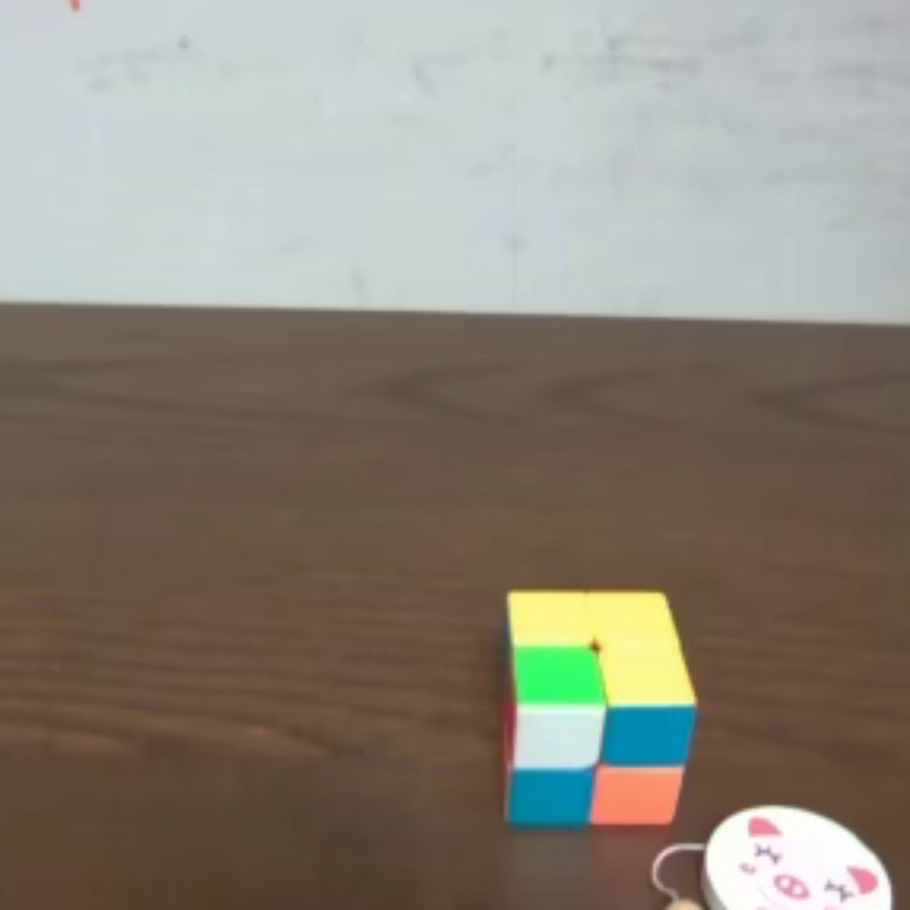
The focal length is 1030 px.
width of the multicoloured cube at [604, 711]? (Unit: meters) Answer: 0.05 m
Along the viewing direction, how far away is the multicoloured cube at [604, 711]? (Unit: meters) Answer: 0.28 m
